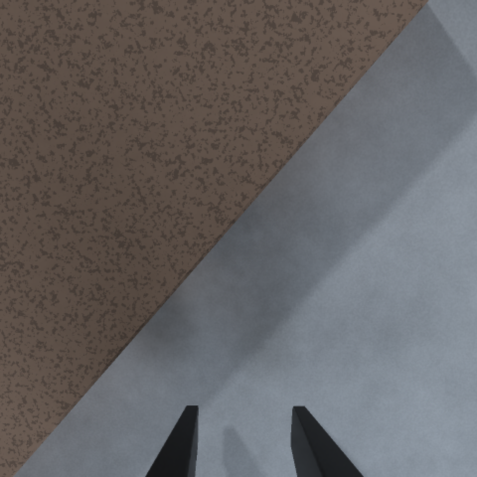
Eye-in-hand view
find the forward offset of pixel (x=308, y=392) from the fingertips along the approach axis 1.6 centimeters.
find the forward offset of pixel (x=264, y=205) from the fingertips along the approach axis 1.9 centimeters.
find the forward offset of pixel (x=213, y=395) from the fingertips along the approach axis 1.9 centimeters.
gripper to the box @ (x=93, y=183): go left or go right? Left.
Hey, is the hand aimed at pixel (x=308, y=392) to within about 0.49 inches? No.
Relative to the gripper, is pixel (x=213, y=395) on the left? Yes.
